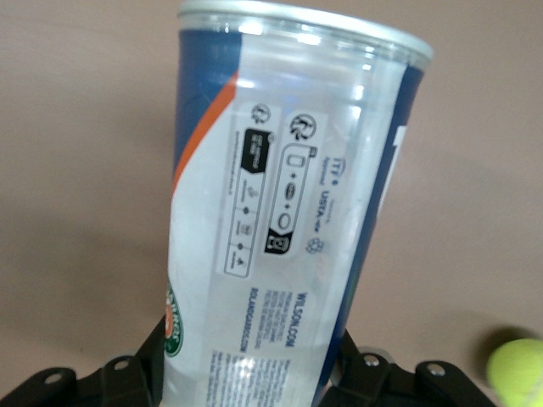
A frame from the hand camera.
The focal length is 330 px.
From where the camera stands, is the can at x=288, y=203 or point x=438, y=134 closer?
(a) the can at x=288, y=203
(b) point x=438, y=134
a
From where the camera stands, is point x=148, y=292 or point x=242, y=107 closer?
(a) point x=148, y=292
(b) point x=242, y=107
b
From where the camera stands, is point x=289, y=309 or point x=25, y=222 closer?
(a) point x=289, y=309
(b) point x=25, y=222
a
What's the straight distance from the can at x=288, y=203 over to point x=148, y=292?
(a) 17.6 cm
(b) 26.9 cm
b
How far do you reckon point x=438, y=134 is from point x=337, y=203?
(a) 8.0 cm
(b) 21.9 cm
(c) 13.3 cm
b
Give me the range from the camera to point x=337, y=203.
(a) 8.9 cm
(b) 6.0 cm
a
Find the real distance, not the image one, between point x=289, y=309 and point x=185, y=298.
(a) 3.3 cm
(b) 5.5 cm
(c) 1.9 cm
a
